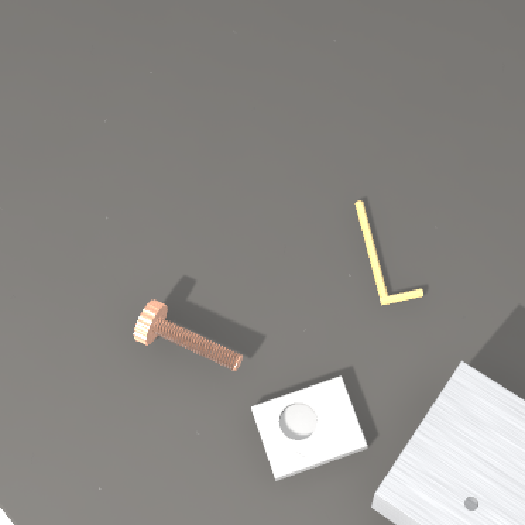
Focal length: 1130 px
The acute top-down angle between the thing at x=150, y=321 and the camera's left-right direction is 27°.
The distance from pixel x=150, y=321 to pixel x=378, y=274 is 15.4 centimetres.
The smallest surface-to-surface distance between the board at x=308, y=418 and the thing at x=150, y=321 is 2.5 centimetres.
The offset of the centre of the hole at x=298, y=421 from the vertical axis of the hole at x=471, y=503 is 11.7 centimetres.
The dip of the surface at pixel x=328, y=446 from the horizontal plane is 0°.
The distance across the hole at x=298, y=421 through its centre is 2.4 centimetres.
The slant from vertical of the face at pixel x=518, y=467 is 90°.
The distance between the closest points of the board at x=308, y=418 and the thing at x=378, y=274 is 5.7 centimetres.
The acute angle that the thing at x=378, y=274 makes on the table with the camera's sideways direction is 78°.
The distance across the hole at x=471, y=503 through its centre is 0.8 centimetres.
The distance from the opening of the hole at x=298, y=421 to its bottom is 0.5 centimetres.
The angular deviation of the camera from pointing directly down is 22°.
